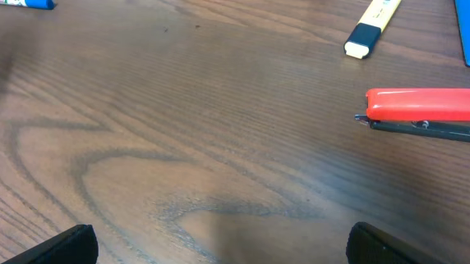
If you ran np.flipud on the photo, which side would the red stapler appear on, right or left? -> right
Would cropping away the left half of this picture keep the red stapler in view? -> yes
